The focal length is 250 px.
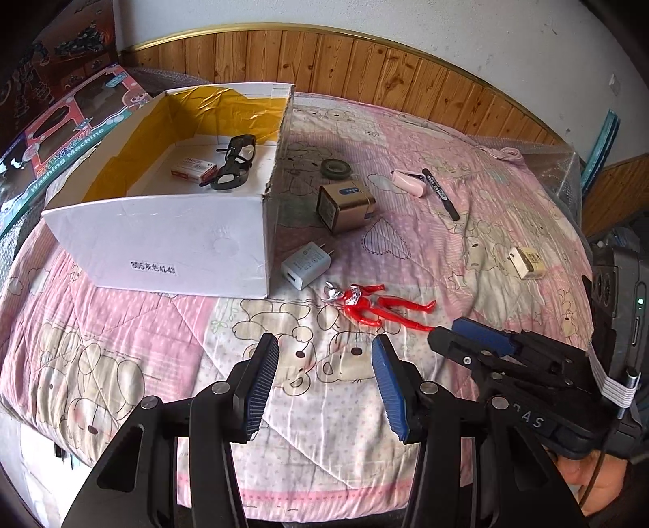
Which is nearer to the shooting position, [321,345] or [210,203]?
[210,203]

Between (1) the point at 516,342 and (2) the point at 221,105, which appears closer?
(1) the point at 516,342

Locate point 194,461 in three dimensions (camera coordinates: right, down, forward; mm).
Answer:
(-33, 48, 44)

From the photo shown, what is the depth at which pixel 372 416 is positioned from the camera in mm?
185

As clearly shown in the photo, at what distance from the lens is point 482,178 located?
0.487m

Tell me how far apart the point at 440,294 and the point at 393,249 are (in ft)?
0.259

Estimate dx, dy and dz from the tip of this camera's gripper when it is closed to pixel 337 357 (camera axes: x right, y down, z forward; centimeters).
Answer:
(1.2, 3.7, 8.2)

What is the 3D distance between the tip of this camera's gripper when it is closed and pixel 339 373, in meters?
0.090

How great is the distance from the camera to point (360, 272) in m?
0.270

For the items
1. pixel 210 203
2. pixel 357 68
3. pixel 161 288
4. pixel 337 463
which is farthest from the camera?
pixel 357 68

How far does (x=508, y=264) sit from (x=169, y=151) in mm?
612

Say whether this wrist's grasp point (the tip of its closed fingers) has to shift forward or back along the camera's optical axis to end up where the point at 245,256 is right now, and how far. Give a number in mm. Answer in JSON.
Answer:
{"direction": "forward", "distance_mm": 49}

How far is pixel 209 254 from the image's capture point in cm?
17.4

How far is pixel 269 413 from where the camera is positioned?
0.575 feet

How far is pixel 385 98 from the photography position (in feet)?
1.843

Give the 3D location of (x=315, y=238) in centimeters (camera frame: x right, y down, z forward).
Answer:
(-1.0, -4.2, 28.6)

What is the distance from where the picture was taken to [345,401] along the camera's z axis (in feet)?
0.624

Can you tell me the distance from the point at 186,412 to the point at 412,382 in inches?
3.22

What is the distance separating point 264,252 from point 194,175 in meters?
0.230

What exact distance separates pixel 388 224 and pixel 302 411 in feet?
0.821

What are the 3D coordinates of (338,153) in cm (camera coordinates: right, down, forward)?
(2.5, -21.8, 41.0)

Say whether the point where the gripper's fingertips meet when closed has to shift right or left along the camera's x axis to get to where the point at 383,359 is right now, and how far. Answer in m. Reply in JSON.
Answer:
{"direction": "right", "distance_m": 0.026}

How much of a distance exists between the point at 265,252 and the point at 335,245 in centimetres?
12.2

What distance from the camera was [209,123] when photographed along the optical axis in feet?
1.107

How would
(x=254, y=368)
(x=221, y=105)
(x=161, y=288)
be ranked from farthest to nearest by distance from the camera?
(x=221, y=105), (x=161, y=288), (x=254, y=368)

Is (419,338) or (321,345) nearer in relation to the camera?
(321,345)

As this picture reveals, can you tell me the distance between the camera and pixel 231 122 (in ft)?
1.133
